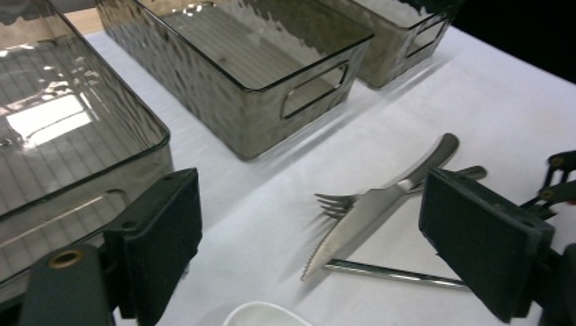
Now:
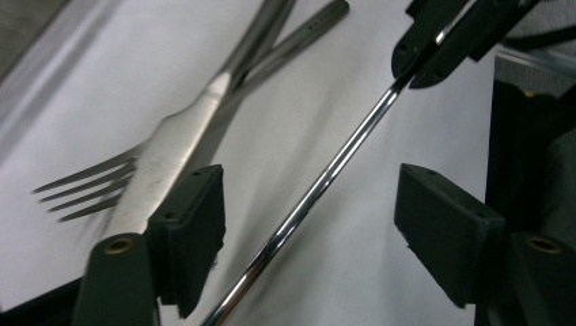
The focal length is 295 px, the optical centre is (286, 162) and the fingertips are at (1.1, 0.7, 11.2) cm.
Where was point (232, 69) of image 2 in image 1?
[413, 179]
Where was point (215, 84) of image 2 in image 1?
[401, 183]
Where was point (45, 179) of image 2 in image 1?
[296, 191]
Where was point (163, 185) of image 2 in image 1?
[365, 222]
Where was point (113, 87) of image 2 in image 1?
[339, 160]
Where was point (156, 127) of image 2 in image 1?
[367, 191]
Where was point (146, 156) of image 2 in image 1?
[359, 203]
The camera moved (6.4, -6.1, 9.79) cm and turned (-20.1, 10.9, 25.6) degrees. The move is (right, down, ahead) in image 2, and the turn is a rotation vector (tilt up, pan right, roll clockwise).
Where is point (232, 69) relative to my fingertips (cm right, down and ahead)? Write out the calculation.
Match in image 1: (413, 179)
Lens distortion: small
Without the rotation = (413, 179) rotated by (20.1, -10.9, -25.6) degrees = (330, 32)
Parallax in x = 330 − 232 = 98 px
Pixels from centre = 330 − 286 = 44 px
Depth = (focal length × move right − pixels from centre × move ahead) ÷ parallax = (295 × 6.4 − 44 × 9.79) ÷ 98 = (1888 − 430.76) ÷ 98 = 1457.24 ÷ 98 = 14.9 cm
Right of the camera = (x − centre x) × depth ÷ focal length = (232 − 286) × 14.9 ÷ 295 = -2.7 cm
Down from the camera = (y − centre y) × depth ÷ focal length = (69 − 162) × 14.9 ÷ 295 = -4.7 cm
Offset = (right, down, depth) − fingertips = (-2.7, -4.7, 14.9) − (1.1, 0.7, 11.2) = (-3.8, -5.4, 3.7) cm
Would the fingertips close on that exact spot? no
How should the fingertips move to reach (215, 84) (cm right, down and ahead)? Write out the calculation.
Match in image 1: (401, 183)
Lens distortion: small
Without the rotation = (401, 183) rotated by (20.1, -10.9, -25.6) degrees = (321, 41)
Parallax in x = 321 − 215 = 106 px
Pixels from centre = 321 − 286 = 35 px
Depth = (focal length × move right − pixels from centre × move ahead) ÷ parallax = (295 × 6.4 − 35 × 9.79) ÷ 106 = (1888 − 342.65) ÷ 106 = 1545.35 ÷ 106 = 14.6 cm
Right of the camera = (x − centre x) × depth ÷ focal length = (215 − 286) × 14.6 ÷ 295 = -3.5 cm
Down from the camera = (y − centre y) × depth ÷ focal length = (84 − 162) × 14.6 ÷ 295 = -3.9 cm
Offset = (right, down, depth) − fingertips = (-3.5, -3.9, 14.6) − (1.1, 0.7, 11.2) = (-4.6, -4.6, 3.4) cm
Would the fingertips close on that exact spot? no
